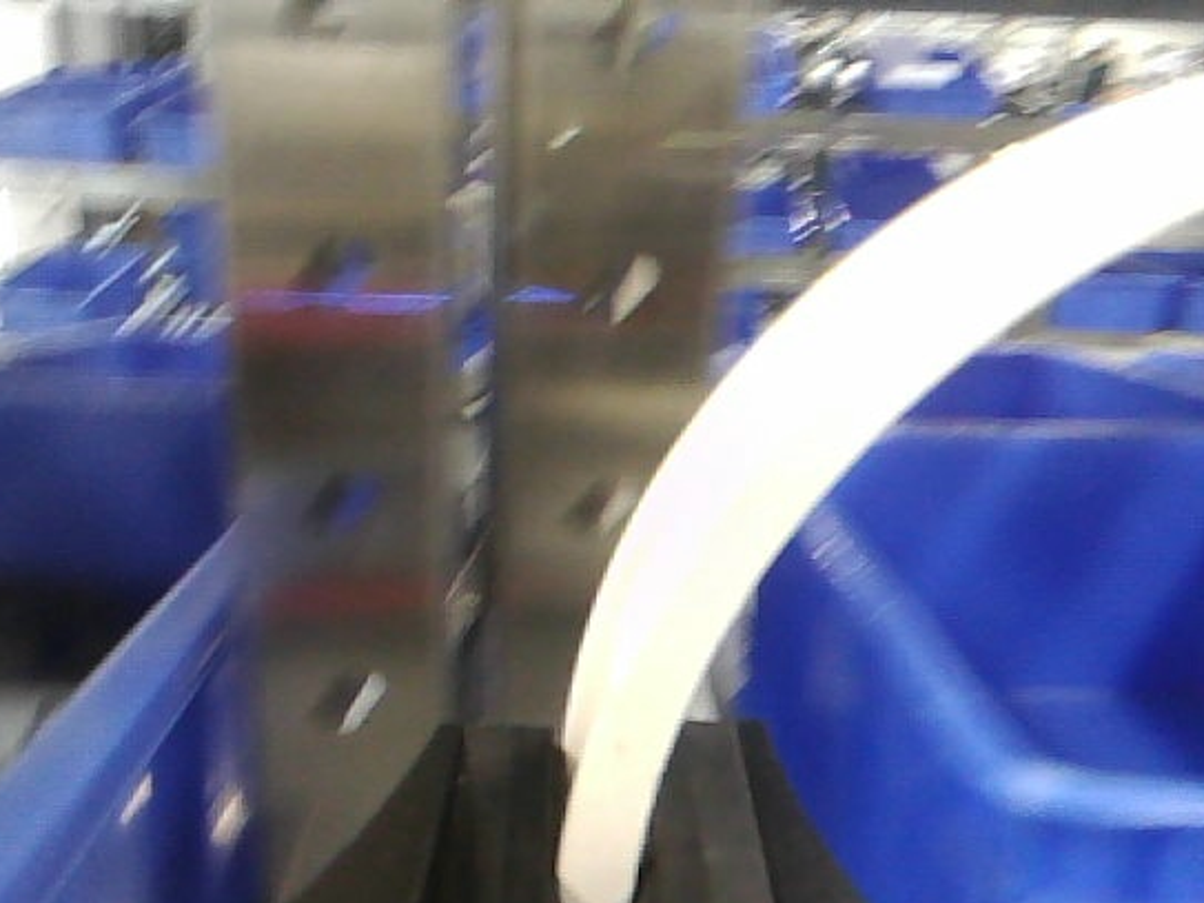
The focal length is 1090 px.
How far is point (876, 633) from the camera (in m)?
0.347
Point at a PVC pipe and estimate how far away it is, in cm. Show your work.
Location: (825, 376)
Edge pixels: (568, 758), (1196, 75)
Apparent span = sqrt((1196 - 568)**2 + (758 - 75)**2) = 928 px
Actual span ~ 8.2 cm
Distance = focal length * actual span / apparent span = 1090 * 8.2 / 928 = 9.6 cm
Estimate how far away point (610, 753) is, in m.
0.097
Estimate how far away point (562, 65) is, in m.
0.234
